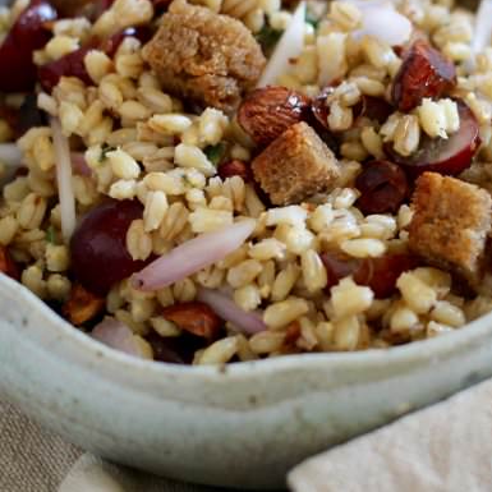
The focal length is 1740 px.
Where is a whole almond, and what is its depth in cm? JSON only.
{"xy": [271, 113], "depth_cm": 38.0}
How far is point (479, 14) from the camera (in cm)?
42.8
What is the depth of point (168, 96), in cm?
39.4
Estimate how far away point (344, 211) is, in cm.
37.1
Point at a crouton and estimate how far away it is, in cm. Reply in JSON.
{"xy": [205, 56], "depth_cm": 38.8}
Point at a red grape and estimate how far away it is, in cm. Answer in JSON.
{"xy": [445, 148], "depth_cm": 38.2}
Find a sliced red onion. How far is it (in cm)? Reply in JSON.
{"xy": [193, 256], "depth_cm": 36.4}
